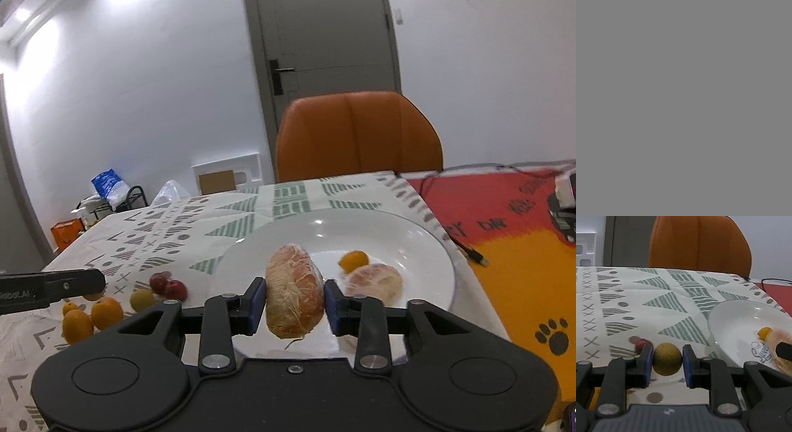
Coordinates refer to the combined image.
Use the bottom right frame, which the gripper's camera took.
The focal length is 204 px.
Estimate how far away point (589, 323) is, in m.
0.290
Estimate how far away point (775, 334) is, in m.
0.302
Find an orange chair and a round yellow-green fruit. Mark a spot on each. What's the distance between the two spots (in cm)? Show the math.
Orange chair: at (699, 241), depth: about 81.5 cm
Round yellow-green fruit: at (667, 359), depth: about 13.2 cm
Gap in the image plane: about 31.2 cm
Depth gap = 81.5 - 13.2 = 68.3 cm
Straight-line distance = sqrt(gap in the image plane^2 + depth gap^2) = sqrt(31.2^2 + 68.3^2) = 75.1 cm
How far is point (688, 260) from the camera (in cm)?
79.8
